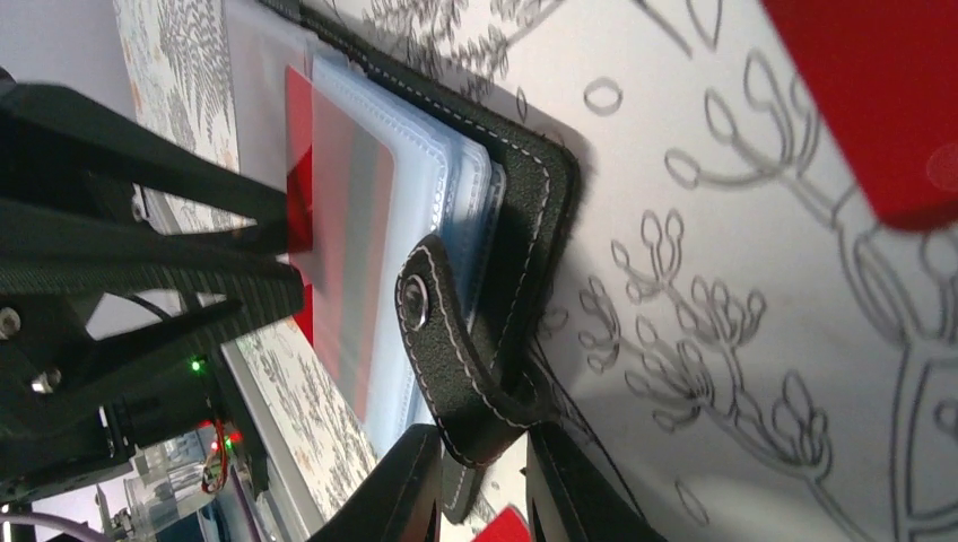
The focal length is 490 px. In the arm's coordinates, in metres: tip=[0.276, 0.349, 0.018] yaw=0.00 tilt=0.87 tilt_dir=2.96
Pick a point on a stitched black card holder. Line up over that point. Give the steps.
Stitched black card holder: pixel (484, 386)
Going straight down, the gripper lands at: (490, 447)
Offset right in the image ~ 0.007 m
Offset up in the image ~ 0.019 m
Image right, in the arm's axes = (cos(yaw), sin(yaw)) = (cos(0.00), sin(0.00)) = (1.000, 0.000)
Image up, in the arm's axes = (-sin(yaw), cos(yaw)) = (0.000, 1.000)
Move = offset right * image right + offset up * image up = 0.007 * (1.000, 0.000) + 0.019 * (0.000, 1.000) = (0.007, 0.019) m
Goal = tip + move = (0.276, 0.349) + (0.007, 0.019) = (0.283, 0.368) m
Distance to move = sqrt(0.007**2 + 0.019**2) = 0.02025 m
Lined up already (within 0.02 m)? 0.02025 >= 0.02, so no
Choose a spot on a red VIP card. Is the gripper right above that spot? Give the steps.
Red VIP card: pixel (340, 160)
Going straight down, the gripper lands at: (490, 447)
Offset right in the image ~ -0.051 m
Offset up in the image ~ 0.053 m
Image right, in the arm's axes = (cos(yaw), sin(yaw)) = (cos(0.00), sin(0.00)) = (1.000, 0.000)
Image up, in the arm's axes = (-sin(yaw), cos(yaw)) = (0.000, 1.000)
Move = offset right * image right + offset up * image up = -0.051 * (1.000, 0.000) + 0.053 * (0.000, 1.000) = (-0.051, 0.053) m
Goal = tip + move = (0.276, 0.349) + (-0.051, 0.053) = (0.225, 0.402) m
Distance to move = sqrt((-0.051)**2 + 0.053**2) = 0.074 m
Lined up (within 0.02 m)? 0.074 >= 0.02, so no
